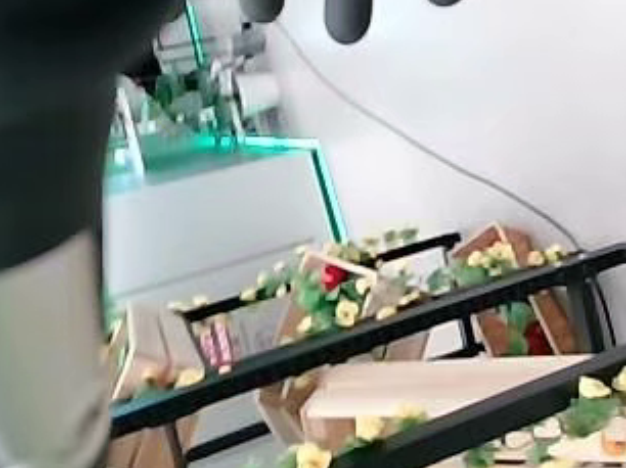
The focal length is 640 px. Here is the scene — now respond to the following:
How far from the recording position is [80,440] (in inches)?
3.77

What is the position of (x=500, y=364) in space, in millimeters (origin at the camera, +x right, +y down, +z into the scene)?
(263, 182, 964)

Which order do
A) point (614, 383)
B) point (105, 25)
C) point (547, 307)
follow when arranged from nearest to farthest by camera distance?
point (105, 25), point (614, 383), point (547, 307)

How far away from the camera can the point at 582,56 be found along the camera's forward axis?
125.7 centimetres

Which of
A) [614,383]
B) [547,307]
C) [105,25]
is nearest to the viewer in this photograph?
[105,25]

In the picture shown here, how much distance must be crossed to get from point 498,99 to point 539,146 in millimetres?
161

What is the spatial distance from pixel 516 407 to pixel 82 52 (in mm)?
774

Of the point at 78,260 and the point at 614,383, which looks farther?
the point at 614,383

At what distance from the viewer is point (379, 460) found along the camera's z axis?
70.5 centimetres

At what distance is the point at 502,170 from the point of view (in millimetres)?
1596

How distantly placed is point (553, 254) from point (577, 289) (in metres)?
0.112

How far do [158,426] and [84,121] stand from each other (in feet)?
3.250

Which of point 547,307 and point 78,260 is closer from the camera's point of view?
point 78,260

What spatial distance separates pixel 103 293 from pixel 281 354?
98.9 centimetres

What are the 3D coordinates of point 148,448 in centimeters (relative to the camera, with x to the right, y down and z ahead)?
(-29.6, 38.2, 118.1)

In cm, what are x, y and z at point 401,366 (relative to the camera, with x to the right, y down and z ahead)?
(13.3, 19.8, 101.8)

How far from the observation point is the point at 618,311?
136.8 centimetres

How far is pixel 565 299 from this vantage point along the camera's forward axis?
4.980ft

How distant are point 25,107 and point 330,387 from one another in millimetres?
971

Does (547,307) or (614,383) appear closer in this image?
(614,383)

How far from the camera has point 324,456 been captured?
2.206 feet

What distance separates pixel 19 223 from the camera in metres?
0.070

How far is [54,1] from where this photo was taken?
0.057 meters
